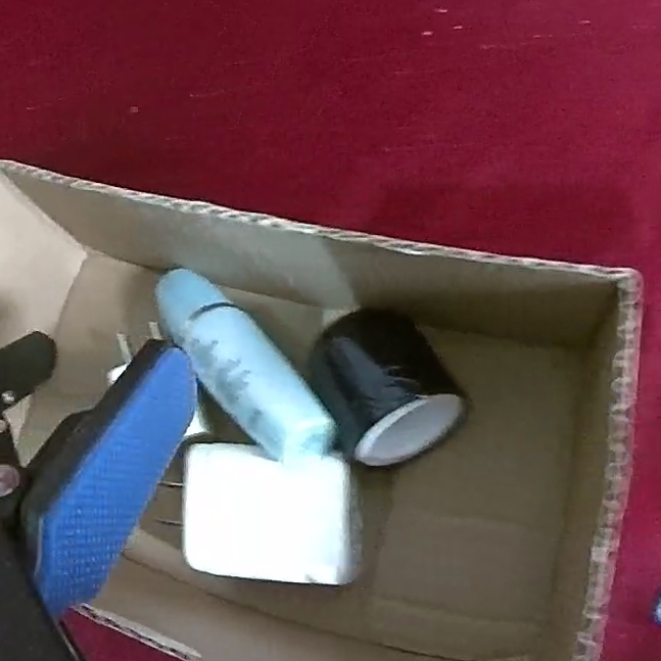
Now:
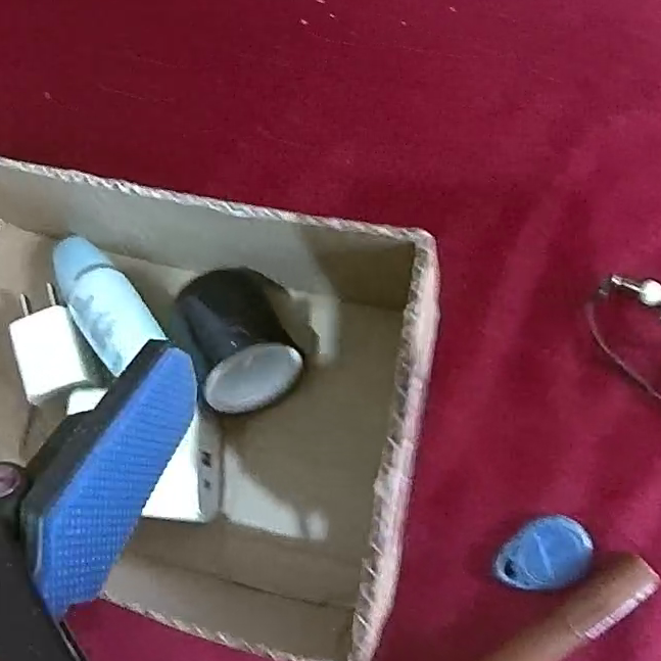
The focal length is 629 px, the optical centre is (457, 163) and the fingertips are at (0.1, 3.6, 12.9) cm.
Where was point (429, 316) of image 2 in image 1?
[636, 361]
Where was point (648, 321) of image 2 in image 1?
out of view
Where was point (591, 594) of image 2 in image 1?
out of view
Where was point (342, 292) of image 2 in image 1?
[515, 332]
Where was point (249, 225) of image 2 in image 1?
[406, 261]
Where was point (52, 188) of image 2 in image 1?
[153, 216]
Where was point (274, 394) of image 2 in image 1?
[430, 443]
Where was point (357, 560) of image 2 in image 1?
[560, 627]
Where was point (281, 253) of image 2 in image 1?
[442, 292]
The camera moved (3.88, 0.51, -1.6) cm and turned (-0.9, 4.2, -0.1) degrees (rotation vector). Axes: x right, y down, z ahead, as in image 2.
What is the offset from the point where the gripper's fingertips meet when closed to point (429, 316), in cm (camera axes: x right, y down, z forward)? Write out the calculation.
In image 1: (636, 361)
Lens distortion: large, but it mostly cancels out here
Without the rotation = (636, 361) rotated by (0.9, -4.2, 0.1) degrees = (586, 347)
Shift in x = 586 - 429 = 157 px
Pixels from centre = 586 - 457 = 129 px
Depth = (focal length · move right - pixels from centre · move ahead) / shift = (629 · 3.88 - 129 · (-1.6)) / 157 = (2440.52 - (-206.4)) / 157 = 2646.92 / 157 = 16.9 cm
Right of the camera = (x - centre x) · depth / focal length = (429 - 457) · 16.9 / 629 = -0.8 cm
Down from the camera = (y - centre y) · depth / focal length = (316 - 163) · 16.9 / 629 = 4.1 cm
Offset = (right, down, depth) - fingertips = (-0.8, 4.1, 16.9) - (0.1, 3.6, 12.9) = (-0.9, 0.5, 4.0) cm
Would closing now pinch that exact spot? no
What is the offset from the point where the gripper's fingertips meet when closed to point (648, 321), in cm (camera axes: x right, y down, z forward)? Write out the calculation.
In image 1: out of view, so can't triangulate
Depth by eye ≈ 21.8 cm
Right of the camera ≈ 7.0 cm
Down from the camera ≈ 5.8 cm
Offset = (right, down, depth) - fingertips = (7.0, 5.8, 21.8) - (0.1, 3.6, 12.9) = (6.9, 2.2, 8.9) cm
Would closing now pinch that exact spot? no
